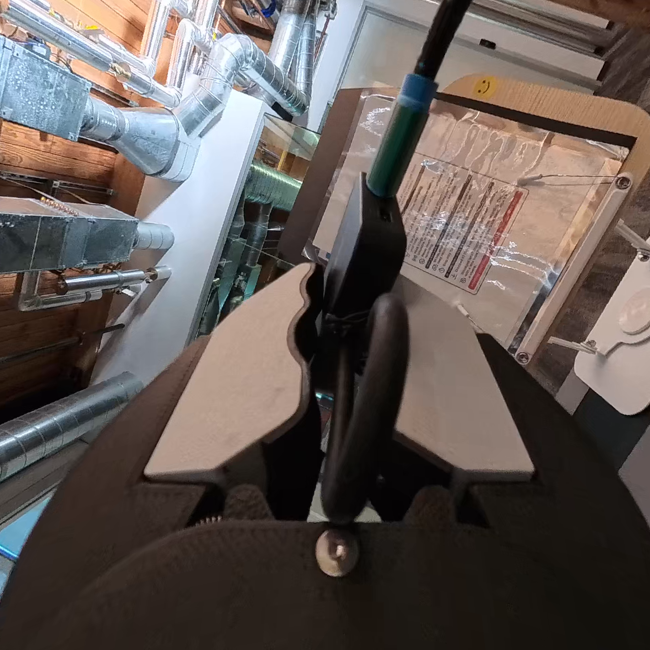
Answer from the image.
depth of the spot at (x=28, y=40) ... 1583 mm
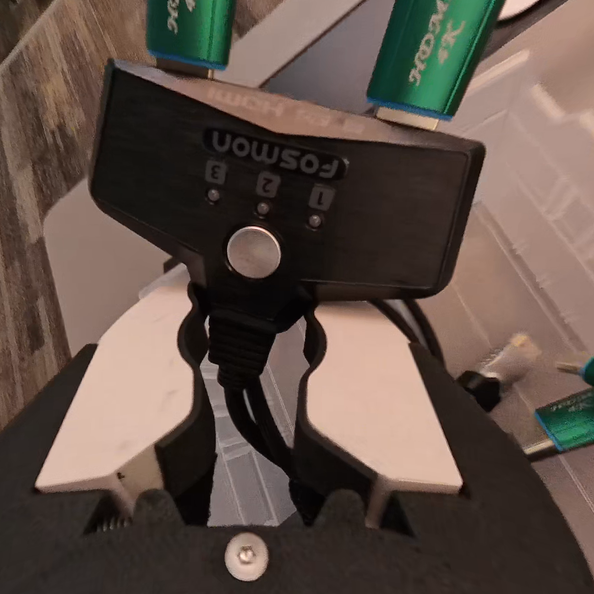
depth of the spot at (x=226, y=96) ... 87 mm
